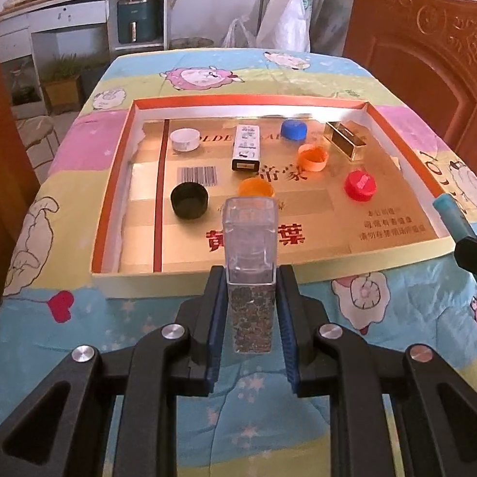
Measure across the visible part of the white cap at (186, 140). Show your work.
Real size ~ 3.1 cm
Edge pixels: (170, 140), (200, 140)
Size in pixels = 200 - 170 = 30 px
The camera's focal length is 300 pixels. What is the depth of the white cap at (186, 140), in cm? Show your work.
Depth = focal length * real size / size in pixels = 300 * 3.1 / 30 = 31.0 cm
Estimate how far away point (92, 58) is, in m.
1.525
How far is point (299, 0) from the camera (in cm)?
118.6
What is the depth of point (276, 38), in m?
1.343
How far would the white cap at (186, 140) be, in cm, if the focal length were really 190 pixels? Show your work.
Depth = focal length * real size / size in pixels = 190 * 3.1 / 30 = 19.6 cm
